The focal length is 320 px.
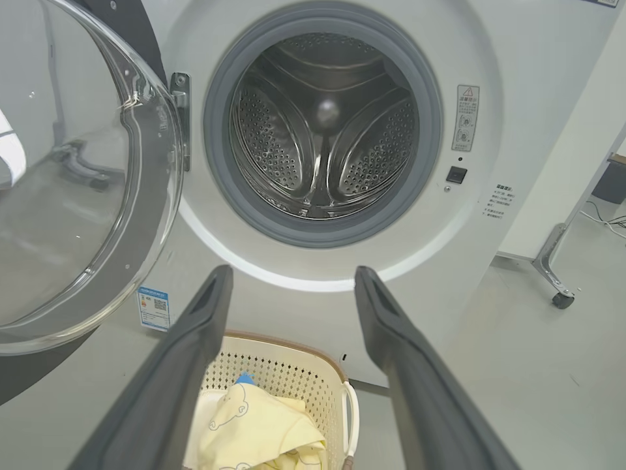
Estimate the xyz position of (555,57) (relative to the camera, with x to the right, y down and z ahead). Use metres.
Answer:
(0.267, -0.195, 0.355)

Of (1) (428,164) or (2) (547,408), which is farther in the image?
(2) (547,408)

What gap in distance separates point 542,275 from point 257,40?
1.211 metres

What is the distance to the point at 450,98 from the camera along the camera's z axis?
1.318 feet

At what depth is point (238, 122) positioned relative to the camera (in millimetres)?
456

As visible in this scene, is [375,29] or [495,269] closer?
[375,29]

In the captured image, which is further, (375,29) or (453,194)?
(453,194)

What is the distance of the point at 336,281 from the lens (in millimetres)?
552

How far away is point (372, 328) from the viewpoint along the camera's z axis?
9.1 cm

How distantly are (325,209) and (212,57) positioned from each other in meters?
0.271

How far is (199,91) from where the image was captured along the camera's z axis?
423 mm

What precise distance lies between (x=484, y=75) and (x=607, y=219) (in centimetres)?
237.3

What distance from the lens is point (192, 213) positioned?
0.514m

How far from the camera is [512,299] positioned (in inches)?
42.26

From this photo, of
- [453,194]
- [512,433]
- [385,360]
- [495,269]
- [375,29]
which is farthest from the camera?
[495,269]

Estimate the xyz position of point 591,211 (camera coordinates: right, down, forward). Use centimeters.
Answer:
(180.2, -15.1, 214.3)

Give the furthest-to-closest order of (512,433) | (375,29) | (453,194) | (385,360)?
(512,433) > (453,194) > (375,29) > (385,360)

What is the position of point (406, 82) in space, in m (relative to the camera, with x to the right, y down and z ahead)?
(0.115, -0.189, 0.399)

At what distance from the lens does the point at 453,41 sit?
0.368 meters

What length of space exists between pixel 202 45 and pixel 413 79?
270 millimetres

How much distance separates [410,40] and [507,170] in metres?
0.203

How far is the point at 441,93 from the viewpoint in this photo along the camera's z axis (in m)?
0.401

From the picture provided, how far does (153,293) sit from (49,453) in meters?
0.281
